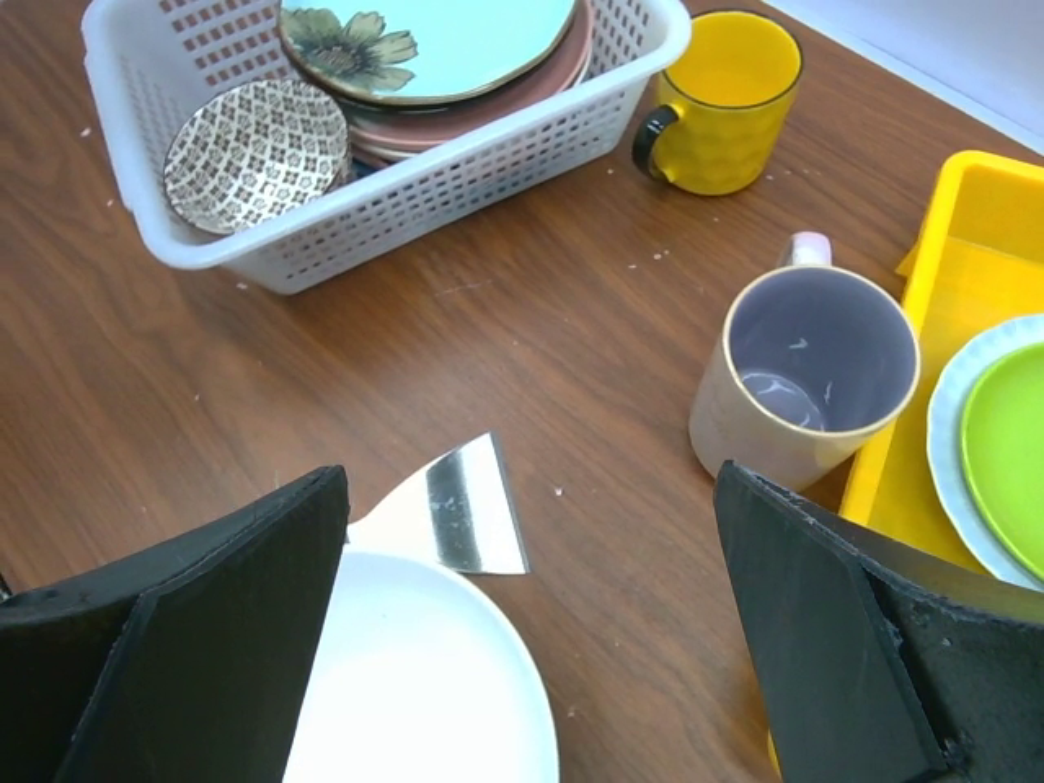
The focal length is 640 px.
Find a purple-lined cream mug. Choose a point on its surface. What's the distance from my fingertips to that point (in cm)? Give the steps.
Where the fingertips would meet: pixel (528, 479), depth ≈ 14.9 cm
Purple-lined cream mug: pixel (813, 367), depth ≈ 35.2 cm
Forward = object depth − fingertip depth = 35.2 − 14.9 = 20.3 cm
Right of the fingertips ≈ 15.5 cm
Down from the fingertips ≈ -3.7 cm
Straight-line distance = √(forward² + right² + down²) = √(20.3² + 15.5² + (-3.7)²) = 25.8 cm
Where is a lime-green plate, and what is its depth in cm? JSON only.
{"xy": [1002, 420], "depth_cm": 34.9}
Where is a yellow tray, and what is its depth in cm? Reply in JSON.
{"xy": [973, 268], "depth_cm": 41.6}
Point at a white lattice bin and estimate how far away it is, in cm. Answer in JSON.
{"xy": [160, 56], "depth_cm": 46.5}
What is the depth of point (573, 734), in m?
0.337
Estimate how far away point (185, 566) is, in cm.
8.6
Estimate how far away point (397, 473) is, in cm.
40.0
